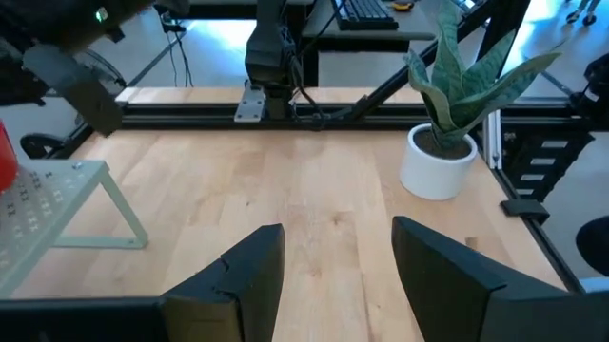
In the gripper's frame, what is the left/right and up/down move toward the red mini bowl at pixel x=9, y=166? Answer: It's 28.7 cm to the left and 3.5 cm down in the gripper's frame.
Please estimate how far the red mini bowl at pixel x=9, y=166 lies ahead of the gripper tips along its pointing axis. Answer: Around 17.1 cm forward.
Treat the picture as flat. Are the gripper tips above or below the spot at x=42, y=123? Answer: In the picture, the gripper tips are below the spot at x=42, y=123.
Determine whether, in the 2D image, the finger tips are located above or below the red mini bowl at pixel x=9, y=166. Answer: The finger tips appear below the red mini bowl at pixel x=9, y=166 in the 2D image.
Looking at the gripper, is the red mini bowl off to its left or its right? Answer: left
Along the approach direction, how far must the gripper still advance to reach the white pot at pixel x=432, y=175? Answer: I'd say 30.7 cm.
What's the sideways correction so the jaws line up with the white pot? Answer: 16.4 cm to the right.
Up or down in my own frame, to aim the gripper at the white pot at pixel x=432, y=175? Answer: In the gripper frame, the vertical direction toward the white pot at pixel x=432, y=175 is down.
